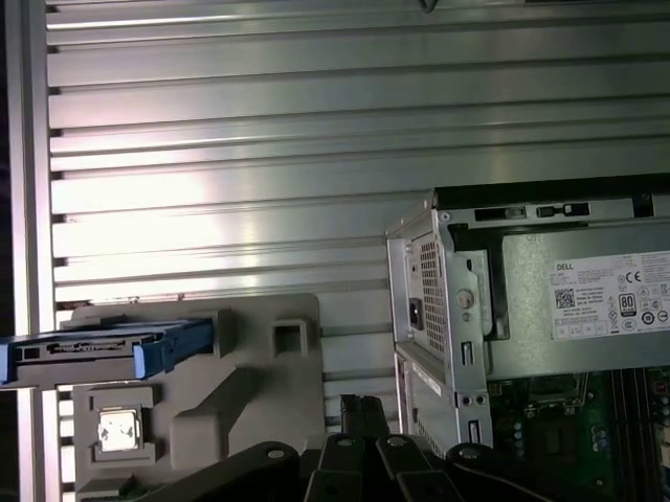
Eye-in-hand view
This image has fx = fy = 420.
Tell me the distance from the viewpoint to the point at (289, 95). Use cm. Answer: 38.4
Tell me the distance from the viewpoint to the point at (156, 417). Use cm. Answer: 35.6
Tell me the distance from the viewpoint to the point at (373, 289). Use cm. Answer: 37.6
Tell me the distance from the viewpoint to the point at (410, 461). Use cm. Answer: 9.9
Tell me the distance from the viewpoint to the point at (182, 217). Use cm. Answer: 37.5
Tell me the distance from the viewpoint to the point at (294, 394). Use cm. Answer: 36.3
